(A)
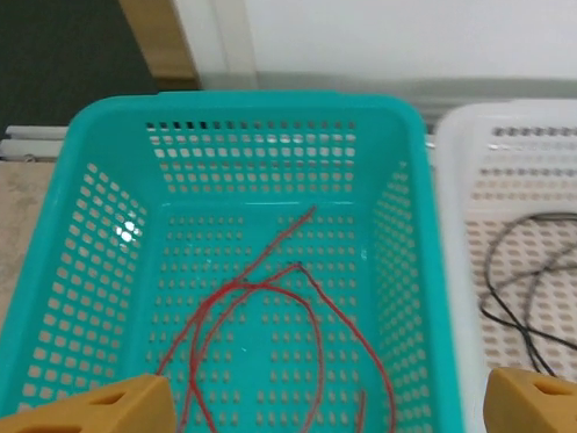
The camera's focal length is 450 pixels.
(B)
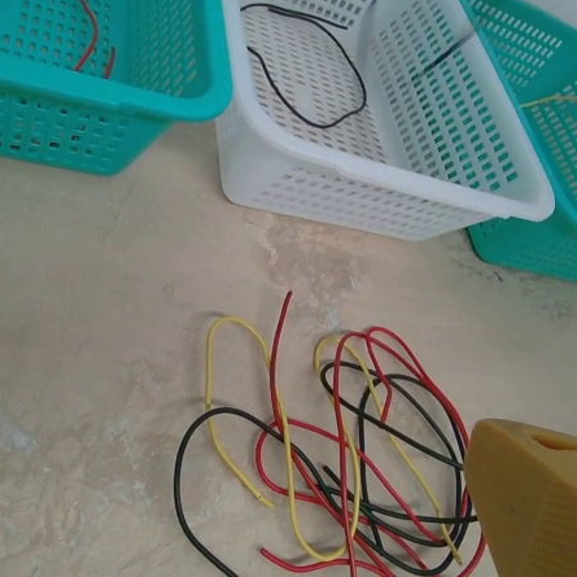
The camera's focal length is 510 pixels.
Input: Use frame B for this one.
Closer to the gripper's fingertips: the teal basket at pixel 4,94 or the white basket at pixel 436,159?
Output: teal basket
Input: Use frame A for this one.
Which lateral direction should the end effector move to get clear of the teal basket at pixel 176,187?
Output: right
